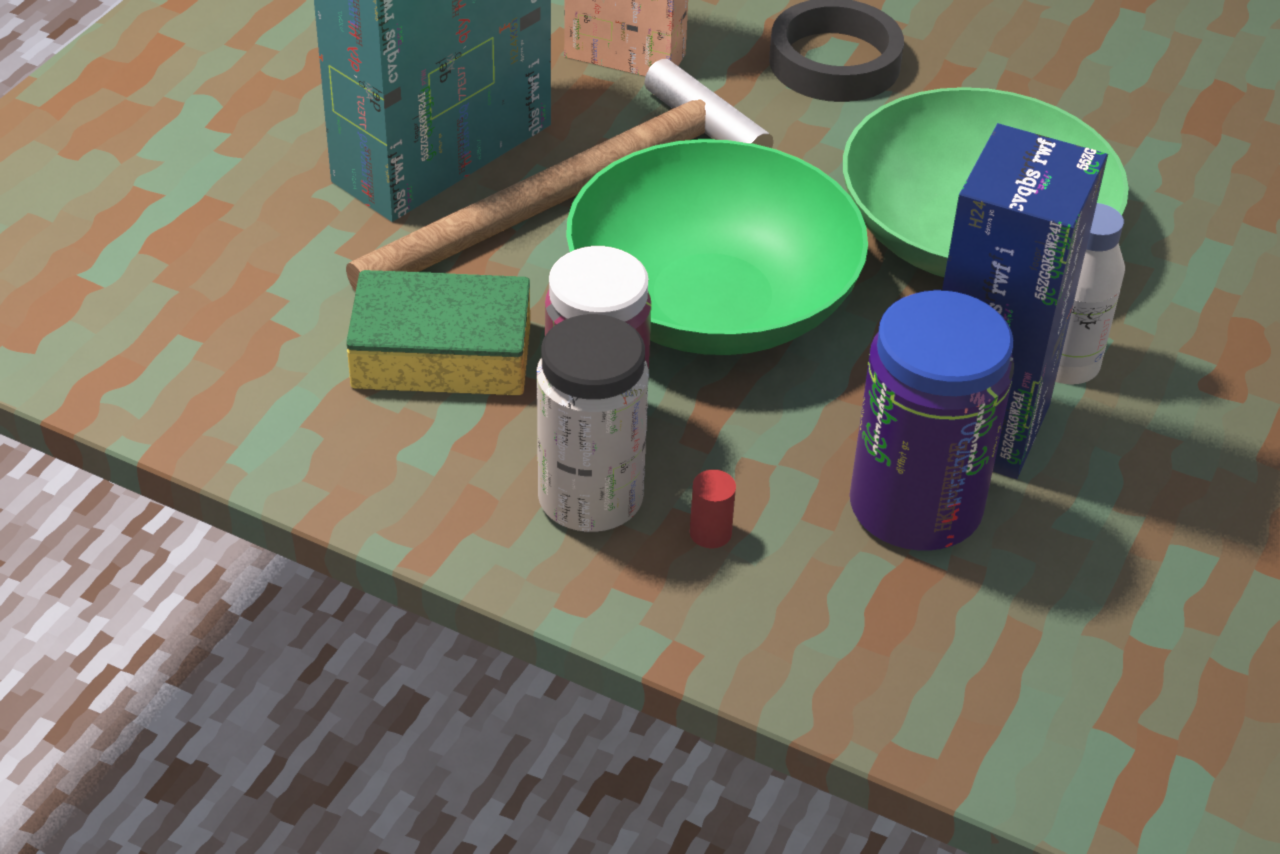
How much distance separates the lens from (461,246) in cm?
139.7

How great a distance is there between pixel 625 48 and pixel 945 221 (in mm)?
278

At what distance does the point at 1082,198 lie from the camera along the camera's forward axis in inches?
45.44

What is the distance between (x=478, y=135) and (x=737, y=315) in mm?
232

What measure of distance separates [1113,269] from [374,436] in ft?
1.51

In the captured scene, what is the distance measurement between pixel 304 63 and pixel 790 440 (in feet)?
1.67

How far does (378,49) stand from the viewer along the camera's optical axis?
1.33 metres

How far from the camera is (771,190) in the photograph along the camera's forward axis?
141.8 centimetres

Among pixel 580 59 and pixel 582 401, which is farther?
pixel 580 59

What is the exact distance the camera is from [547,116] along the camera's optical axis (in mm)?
1503

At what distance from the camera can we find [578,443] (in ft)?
3.87

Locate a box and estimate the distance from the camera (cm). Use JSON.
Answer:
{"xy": [1025, 261], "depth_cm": 116.6}

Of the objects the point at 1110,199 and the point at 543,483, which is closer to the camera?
the point at 543,483

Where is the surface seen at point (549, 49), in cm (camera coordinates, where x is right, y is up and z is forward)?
(-6.3, 26.1, 146.4)

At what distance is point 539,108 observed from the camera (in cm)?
149.1

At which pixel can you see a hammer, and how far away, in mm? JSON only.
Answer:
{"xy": [569, 174], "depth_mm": 1436}

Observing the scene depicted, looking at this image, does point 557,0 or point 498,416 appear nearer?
point 498,416

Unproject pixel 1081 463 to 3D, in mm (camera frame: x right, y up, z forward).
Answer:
(269, -22, 1289)

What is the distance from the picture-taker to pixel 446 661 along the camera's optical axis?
2.01 m
